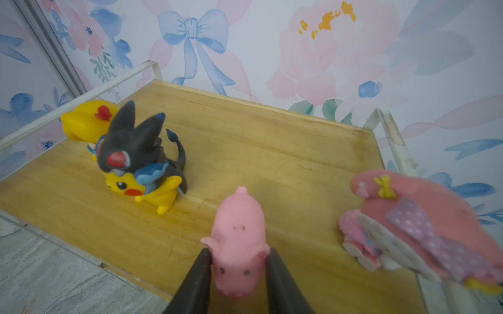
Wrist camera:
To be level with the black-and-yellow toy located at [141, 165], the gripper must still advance 20 millimeters.
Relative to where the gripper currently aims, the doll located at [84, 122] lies 92 millimeters left and 59 millimeters up.
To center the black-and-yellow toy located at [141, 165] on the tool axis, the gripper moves 54 millimeters left and 42 millimeters up.
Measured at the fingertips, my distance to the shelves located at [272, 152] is 96 millimeters.
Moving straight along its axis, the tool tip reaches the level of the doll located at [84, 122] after 38 millimeters.
